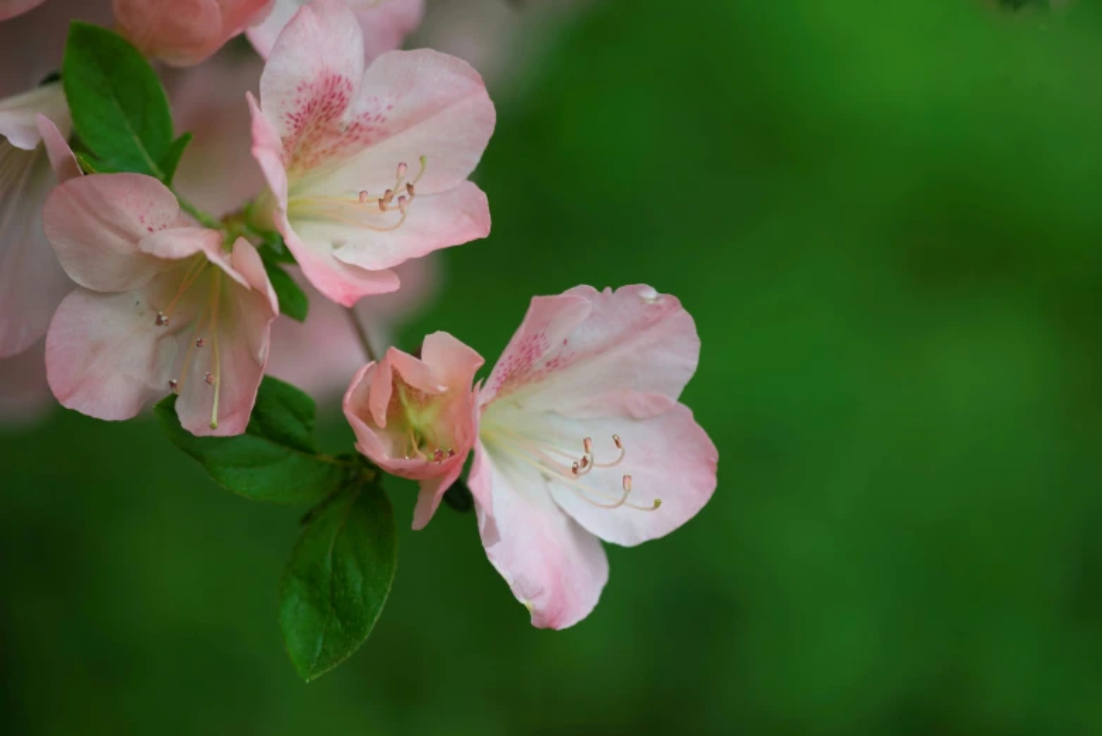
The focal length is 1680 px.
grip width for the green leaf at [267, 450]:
1.8 cm
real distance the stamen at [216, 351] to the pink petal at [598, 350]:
5.8 cm
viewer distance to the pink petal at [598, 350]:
26.0 cm
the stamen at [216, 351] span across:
0.1 cm
